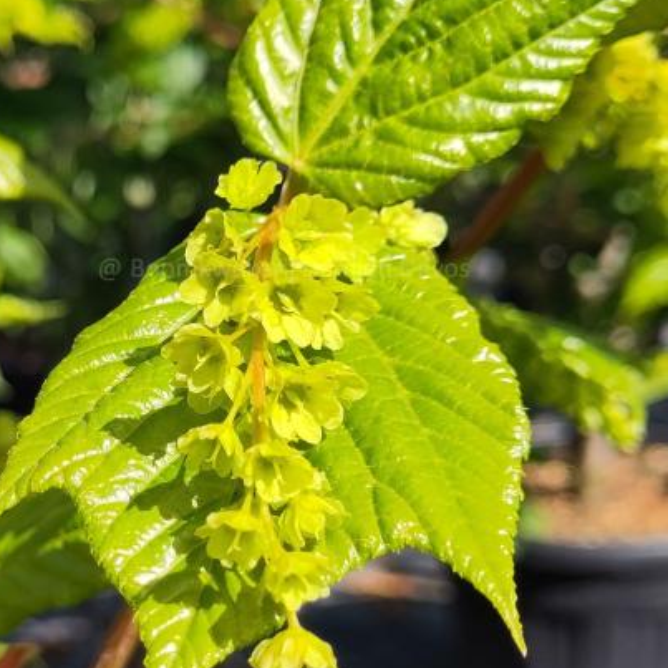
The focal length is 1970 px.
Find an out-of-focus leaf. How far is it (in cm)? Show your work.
Position in the image: (571, 373)
Endpoints: (479, 304), (643, 428)
Size in pixels = √((643 − 479)² + (428 − 304)²) = 206 px
Physical size ≈ 3.8 cm
Depth = focal length × physical size / size in pixels = 1970 × 3.8 / 206 = 36.3 cm
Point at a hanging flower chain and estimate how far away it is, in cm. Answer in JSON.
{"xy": [279, 383], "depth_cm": 23.0}
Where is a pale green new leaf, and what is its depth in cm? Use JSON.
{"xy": [385, 496], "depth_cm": 23.3}
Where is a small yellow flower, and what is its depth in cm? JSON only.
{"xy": [294, 657], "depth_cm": 23.2}
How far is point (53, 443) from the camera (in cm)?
23.2
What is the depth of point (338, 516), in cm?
23.1
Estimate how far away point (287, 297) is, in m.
0.231
